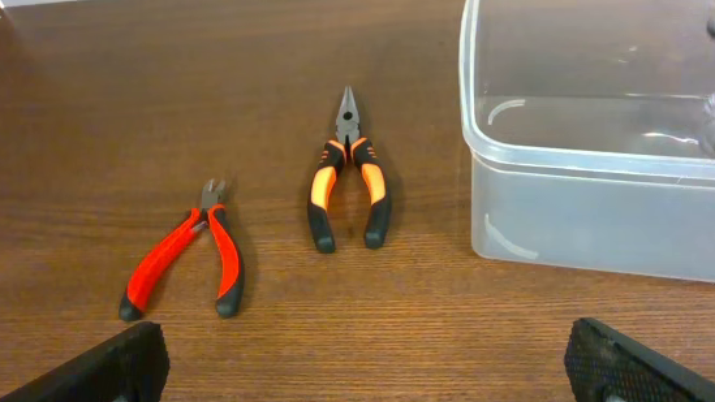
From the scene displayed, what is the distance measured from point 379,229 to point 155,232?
0.517 ft

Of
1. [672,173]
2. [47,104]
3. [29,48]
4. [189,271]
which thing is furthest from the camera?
[29,48]

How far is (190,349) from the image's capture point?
0.774 ft

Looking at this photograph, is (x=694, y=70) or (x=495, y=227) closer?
(x=495, y=227)

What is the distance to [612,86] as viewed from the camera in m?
0.33

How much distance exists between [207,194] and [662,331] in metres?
0.29

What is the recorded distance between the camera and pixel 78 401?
70 mm

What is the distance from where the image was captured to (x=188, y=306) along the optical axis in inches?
9.97

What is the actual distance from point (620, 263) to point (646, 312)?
2.8 centimetres

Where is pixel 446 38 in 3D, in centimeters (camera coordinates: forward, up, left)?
(41.4, 16.1, -8.8)

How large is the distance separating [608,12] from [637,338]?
22.6cm

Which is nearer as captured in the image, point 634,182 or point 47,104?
point 634,182

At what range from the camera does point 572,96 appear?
0.33 metres

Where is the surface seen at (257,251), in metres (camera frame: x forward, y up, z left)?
(0.273, -0.032, 0.064)

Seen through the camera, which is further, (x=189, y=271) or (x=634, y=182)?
(x=189, y=271)

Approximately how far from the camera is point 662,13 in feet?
0.94

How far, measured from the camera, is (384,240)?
26.1 cm

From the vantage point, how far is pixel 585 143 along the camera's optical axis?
297mm

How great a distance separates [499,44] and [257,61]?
23.6 centimetres

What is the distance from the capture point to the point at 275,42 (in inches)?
17.68

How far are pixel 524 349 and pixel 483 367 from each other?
2.3 centimetres

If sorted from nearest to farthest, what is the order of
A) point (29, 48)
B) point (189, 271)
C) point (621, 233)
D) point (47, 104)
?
point (621, 233)
point (189, 271)
point (47, 104)
point (29, 48)

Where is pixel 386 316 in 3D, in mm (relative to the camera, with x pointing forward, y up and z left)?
(233, -64, -16)
